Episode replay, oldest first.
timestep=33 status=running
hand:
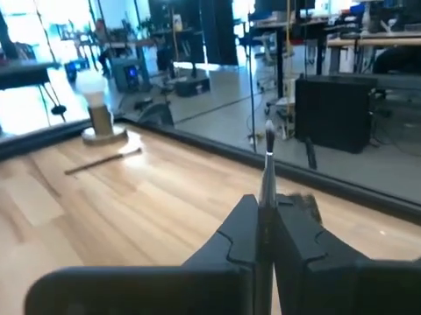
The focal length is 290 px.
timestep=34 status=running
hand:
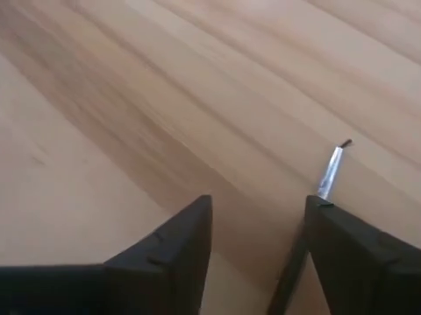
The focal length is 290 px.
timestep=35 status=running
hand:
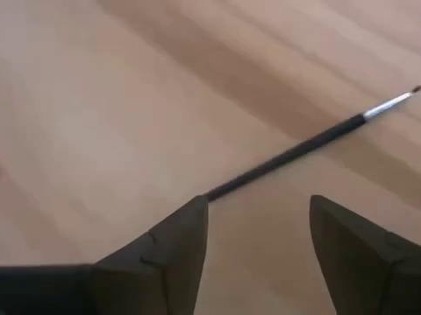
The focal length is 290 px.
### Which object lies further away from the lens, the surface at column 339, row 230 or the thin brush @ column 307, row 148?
Farther: the thin brush @ column 307, row 148

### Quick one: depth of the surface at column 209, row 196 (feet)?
That's 0.5 feet.

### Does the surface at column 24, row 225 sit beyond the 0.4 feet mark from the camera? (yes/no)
yes

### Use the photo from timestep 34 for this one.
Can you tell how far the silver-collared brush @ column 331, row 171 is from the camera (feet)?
The camera is 0.4 feet from the silver-collared brush @ column 331, row 171.

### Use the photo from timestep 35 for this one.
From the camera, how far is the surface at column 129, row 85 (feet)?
Close to 0.6 feet.

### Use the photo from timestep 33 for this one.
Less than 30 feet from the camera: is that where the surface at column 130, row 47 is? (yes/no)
yes

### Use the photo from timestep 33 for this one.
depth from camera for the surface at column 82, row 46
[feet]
13.4 feet, roughly.

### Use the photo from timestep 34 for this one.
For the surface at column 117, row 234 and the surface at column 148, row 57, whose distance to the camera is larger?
The surface at column 148, row 57.

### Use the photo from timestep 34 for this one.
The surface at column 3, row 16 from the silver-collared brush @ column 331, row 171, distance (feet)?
Roughly 0.7 feet.

